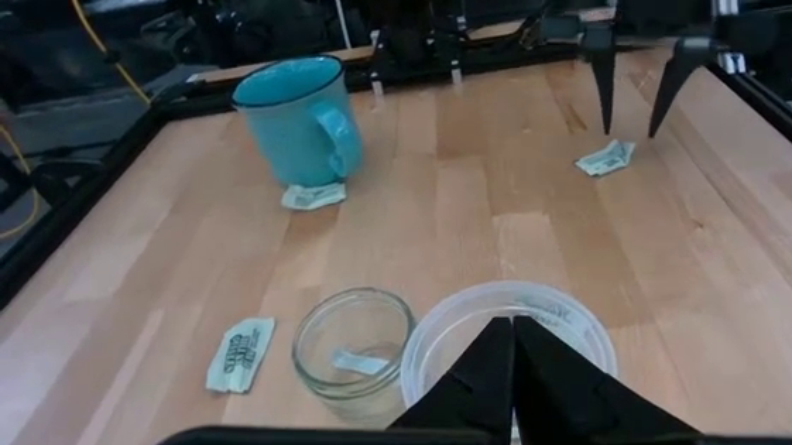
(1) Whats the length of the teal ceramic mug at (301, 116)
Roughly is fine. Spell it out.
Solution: Thirteen centimetres
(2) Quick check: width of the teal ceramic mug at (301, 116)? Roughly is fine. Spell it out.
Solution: Nine centimetres
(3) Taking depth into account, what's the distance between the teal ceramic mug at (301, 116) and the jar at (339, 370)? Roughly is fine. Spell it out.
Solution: Twenty-three centimetres
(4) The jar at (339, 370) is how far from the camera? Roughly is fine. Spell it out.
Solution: Twenty-nine centimetres
